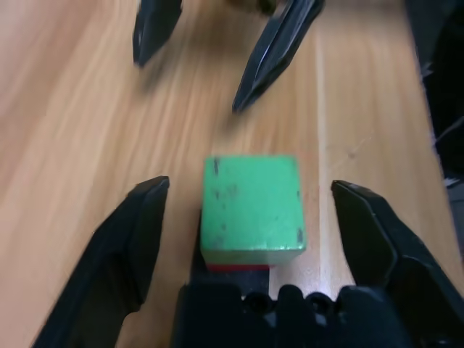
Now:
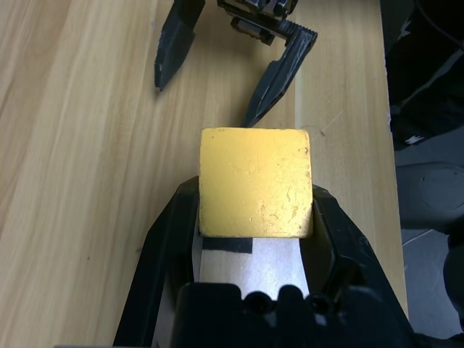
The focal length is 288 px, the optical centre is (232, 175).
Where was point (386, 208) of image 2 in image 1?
[441, 246]
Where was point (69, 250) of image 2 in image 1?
[41, 287]
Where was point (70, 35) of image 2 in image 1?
[81, 58]
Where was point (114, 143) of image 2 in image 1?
[110, 164]
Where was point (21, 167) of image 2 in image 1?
[5, 188]
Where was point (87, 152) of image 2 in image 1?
[79, 173]
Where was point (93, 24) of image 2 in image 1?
[105, 48]
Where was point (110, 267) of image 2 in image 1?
hidden
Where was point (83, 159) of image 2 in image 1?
[74, 181]
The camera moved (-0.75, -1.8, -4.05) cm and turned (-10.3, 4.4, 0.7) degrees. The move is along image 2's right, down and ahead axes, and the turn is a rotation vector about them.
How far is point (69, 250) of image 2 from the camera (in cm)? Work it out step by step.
Match in image 1: (41, 287)
Lens distortion: small
Corrected for the turn = (41, 287) rotated by (10.3, -4.4, -0.7) degrees = (20, 237)
Disparity in x = 20 - 69 = -49 px
Pixels from centre = 20 - 232 = -212 px
Depth = (focal length * move right - pixels from centre * move ahead) / disparity = (288 * (-0.75) - (-212) * (-4.05)) / (-49) = (-216 - 858.6) / (-49) = -1074.6 / (-49) = 21.9 cm
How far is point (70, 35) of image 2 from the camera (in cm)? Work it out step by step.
Match in image 1: (81, 58)
Lens distortion: small
Corrected for the turn = (81, 58) rotated by (10.3, -4.4, -0.7) degrees = (32, -13)
Disparity in y = -13 - 35 = -48 px
Pixels from centre = -13 - 175 = -188 px
Depth = (focal length * move down - pixels from centre * move ahead) / disparity = (288 * (-1.8) - (-188) * (-4.05)) / (-48) = (-518.4 - 761.4) / (-48) = -1279.8 / (-48) = 26.7 cm
